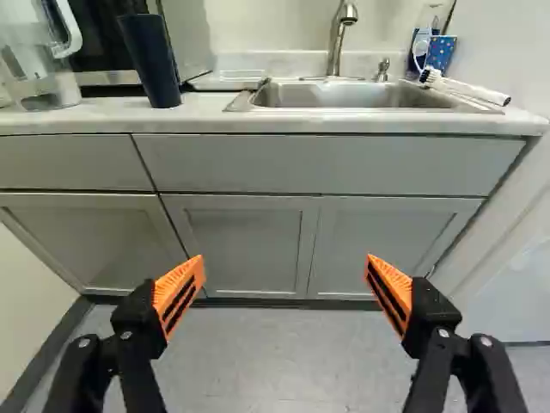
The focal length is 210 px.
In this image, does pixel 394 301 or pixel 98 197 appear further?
pixel 98 197

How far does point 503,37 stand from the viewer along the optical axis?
479 millimetres

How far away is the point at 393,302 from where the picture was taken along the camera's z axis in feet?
0.433

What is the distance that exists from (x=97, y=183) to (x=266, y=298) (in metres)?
0.646

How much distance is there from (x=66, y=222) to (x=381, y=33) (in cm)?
122.7

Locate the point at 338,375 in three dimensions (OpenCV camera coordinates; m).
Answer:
(0.192, 0.547, 0.680)

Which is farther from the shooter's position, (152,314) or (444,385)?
(152,314)

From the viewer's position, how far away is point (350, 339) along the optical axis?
2.503ft

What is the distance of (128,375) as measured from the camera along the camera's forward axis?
84mm

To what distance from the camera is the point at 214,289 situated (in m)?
0.779

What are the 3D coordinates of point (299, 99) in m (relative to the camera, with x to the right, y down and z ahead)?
(0.066, -0.429, 0.752)

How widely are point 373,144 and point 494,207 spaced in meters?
0.378

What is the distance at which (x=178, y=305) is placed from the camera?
137 mm

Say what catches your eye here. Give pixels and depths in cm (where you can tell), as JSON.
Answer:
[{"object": "sink", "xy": [357, 96], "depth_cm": 73.9}, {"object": "low tray", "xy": [229, 79]}, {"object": "grey cabinet", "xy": [245, 245], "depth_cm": 61.1}, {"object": "brush", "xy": [464, 88], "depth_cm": 54.8}]

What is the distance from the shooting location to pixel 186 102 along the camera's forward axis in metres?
0.488

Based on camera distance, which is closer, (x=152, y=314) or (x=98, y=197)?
(x=152, y=314)

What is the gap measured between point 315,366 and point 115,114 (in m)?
0.924

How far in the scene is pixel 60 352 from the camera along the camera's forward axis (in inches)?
27.95
